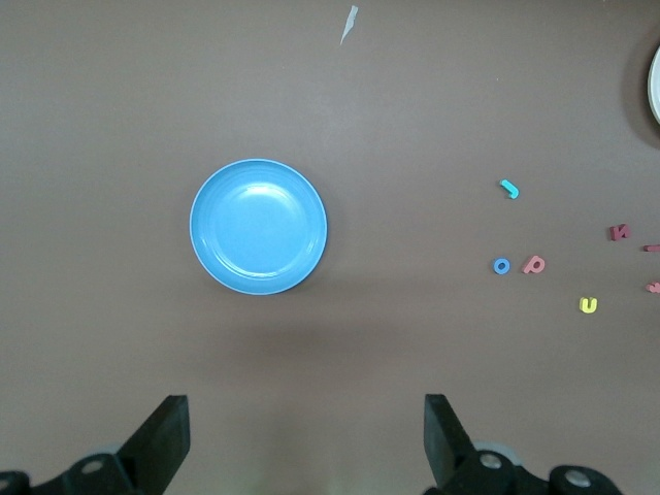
- camera to point x=312, y=349 distance pls
Measure in cm.
- ~63.6 centimeters.
- camera to point x=503, y=210 distance pls
Measure in cm.
- ~60.8 centimeters.
- camera to point x=175, y=299 distance pls
Measure in cm.
- ~61.7 centimeters.
- camera to point x=146, y=218 distance pls
Measure in cm.
- ~59.5 centimeters.
- camera to point x=29, y=242 distance pls
Measure in cm.
- ~59.6 centimeters.
